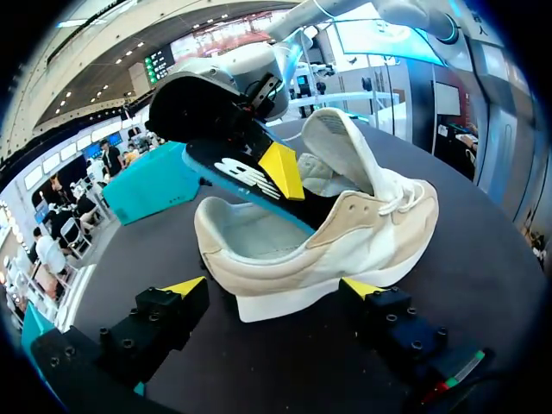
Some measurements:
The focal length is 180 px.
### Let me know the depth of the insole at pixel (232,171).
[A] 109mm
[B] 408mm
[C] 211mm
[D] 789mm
A

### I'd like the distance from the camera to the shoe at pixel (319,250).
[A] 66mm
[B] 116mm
B

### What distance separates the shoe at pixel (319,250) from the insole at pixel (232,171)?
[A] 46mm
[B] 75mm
B

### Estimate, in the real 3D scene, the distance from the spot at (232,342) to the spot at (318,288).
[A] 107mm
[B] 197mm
A

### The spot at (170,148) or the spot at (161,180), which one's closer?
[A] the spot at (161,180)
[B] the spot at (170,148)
A

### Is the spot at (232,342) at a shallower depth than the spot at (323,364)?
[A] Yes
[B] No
B

